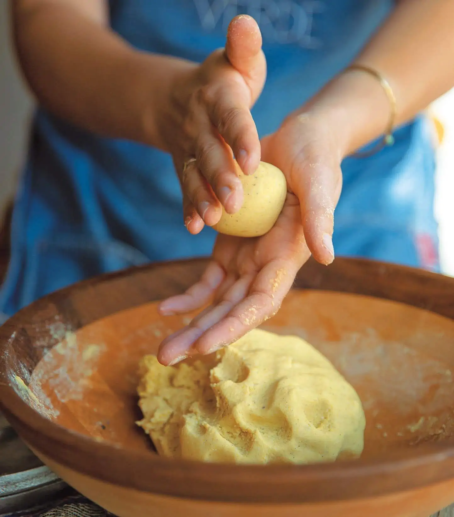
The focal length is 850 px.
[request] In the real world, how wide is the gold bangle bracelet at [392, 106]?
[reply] approximately 58 mm
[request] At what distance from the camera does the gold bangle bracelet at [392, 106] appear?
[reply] approximately 623 mm
